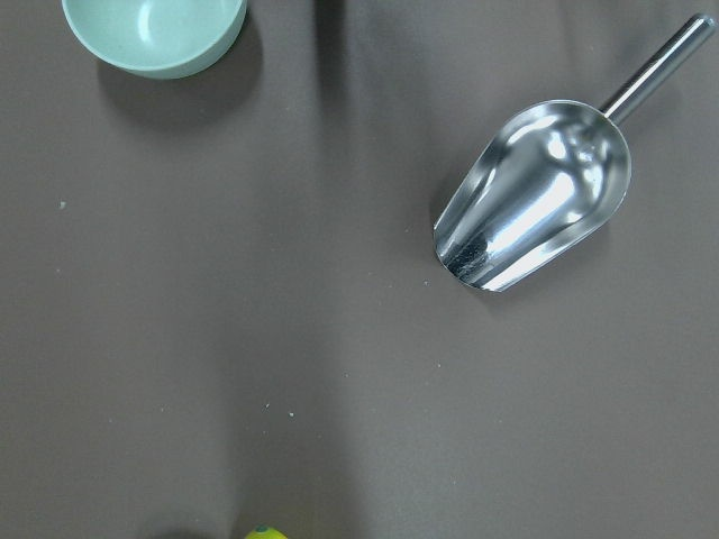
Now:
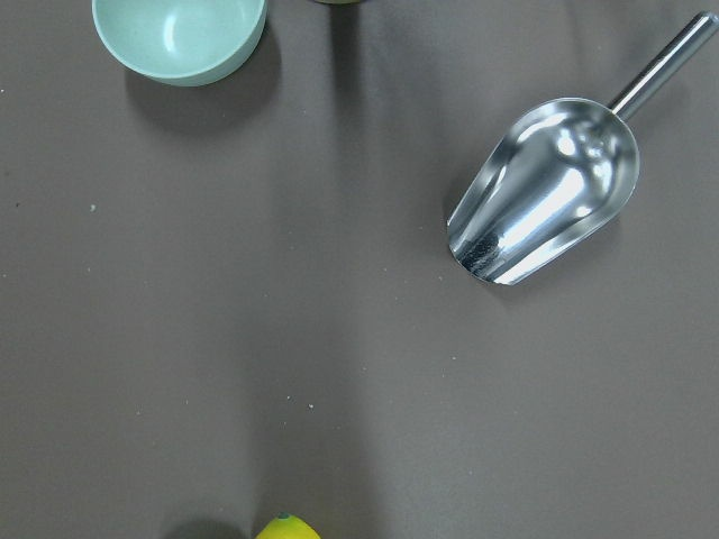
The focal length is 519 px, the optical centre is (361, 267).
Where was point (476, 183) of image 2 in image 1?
[465, 185]
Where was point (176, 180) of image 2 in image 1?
[152, 177]
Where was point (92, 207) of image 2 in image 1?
[62, 204]
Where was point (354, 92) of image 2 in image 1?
[339, 88]
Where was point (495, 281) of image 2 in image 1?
[483, 287]
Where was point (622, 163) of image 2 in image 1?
[613, 168]
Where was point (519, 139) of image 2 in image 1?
[509, 141]
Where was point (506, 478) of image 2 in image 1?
[490, 488]
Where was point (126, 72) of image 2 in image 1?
[97, 63]
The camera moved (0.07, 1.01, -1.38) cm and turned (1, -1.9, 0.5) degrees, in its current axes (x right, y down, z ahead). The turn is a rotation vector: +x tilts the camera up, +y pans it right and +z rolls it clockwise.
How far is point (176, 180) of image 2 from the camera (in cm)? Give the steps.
Same point in image 1: (152, 177)
Lens distortion: small
Without the rotation = (152, 177) rotated by (-1, 1.9, -0.5) degrees = (172, 189)
Parallax in y = 189 - 180 = 9 px, too small to triangulate
Estimated depth ~ 43.3 cm
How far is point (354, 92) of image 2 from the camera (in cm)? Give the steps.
Same point in image 1: (339, 88)
Lens distortion: small
Without the rotation = (339, 88) rotated by (-1, 1.9, -0.5) degrees = (355, 98)
Parallax in y = 98 - 92 = 6 px, too small to triangulate
Estimated depth ~ 42.7 cm
